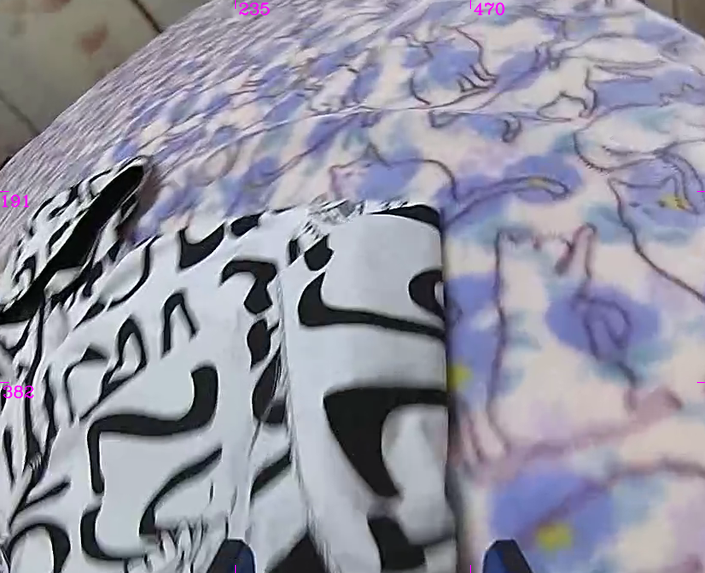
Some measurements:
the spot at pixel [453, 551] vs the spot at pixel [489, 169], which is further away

The spot at pixel [489, 169]

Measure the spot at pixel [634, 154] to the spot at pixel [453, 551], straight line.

About 20.9cm

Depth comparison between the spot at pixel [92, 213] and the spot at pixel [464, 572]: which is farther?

The spot at pixel [92, 213]

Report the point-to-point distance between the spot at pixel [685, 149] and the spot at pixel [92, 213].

About 45.0cm

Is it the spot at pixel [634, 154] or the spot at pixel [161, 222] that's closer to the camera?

The spot at pixel [634, 154]

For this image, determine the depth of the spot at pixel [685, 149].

About 22.5cm

